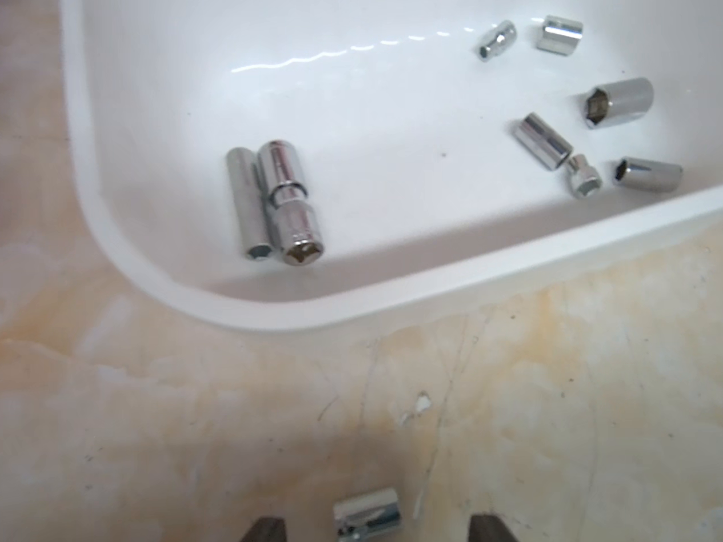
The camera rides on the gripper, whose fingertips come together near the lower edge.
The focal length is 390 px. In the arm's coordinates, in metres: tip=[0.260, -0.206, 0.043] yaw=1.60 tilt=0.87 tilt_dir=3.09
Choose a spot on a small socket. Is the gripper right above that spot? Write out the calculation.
Small socket: pixel (367, 516)
Spot straight below the gripper: (367, 526)
Error right in the picture ≈ 0.000 m
Error up in the picture ≈ 0.003 m
Picture right, in the arm's axes = (cos(yaw), sin(yaw)) = (cos(1.60), sin(1.60)) = (-0.029, 1.000)
Picture up, in the arm's axes = (-sin(yaw), cos(yaw)) = (-1.000, -0.029)
Move = error right · picture right + error up · picture up = 0.000 · (-0.029, 1.000) + 0.003 · (-1.000, -0.029) = (-0.003, 0.000) m
New position = tip + move = (0.260, -0.206) + (-0.003, 0.000) = (0.257, -0.206) m
Length of the move = √((-0.003)² + 0.000²) = 0.003 m
Lined up (within 0.02 m)? 0.003 < 0.02, so yes
